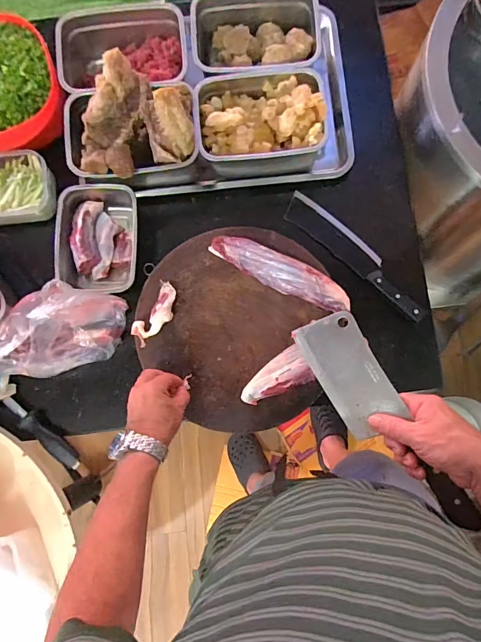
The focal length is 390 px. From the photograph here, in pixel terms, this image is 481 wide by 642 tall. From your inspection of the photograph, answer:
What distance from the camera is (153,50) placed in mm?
709

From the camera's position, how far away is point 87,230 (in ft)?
2.19

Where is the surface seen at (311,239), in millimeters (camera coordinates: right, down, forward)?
(127, -143, 691)

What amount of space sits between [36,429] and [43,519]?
0.14 m

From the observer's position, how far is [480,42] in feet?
2.12

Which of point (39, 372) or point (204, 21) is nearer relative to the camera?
point (39, 372)

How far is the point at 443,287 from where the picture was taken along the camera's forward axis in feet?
3.25

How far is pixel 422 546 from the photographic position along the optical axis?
30.5 cm

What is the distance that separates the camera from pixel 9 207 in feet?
2.25

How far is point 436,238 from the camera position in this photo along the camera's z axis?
2.961ft

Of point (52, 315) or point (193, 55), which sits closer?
point (52, 315)

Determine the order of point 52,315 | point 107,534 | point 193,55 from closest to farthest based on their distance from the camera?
point 107,534 < point 52,315 < point 193,55

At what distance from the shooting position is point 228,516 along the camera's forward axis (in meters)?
0.55

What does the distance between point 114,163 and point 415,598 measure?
640 mm

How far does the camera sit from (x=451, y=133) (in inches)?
23.67

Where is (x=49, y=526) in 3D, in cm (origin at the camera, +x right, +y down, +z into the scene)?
(-28.9, 31.2, 58.1)

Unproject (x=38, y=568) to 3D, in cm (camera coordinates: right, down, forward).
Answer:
(-29.2, 35.9, 55.3)

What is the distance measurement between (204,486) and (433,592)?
1.08 metres

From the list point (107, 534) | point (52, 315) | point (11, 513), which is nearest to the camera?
point (107, 534)

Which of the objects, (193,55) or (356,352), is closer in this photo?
(356,352)

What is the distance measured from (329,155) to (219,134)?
0.658 feet

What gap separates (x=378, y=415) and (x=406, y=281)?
0.30 meters

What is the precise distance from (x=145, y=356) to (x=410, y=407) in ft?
1.32
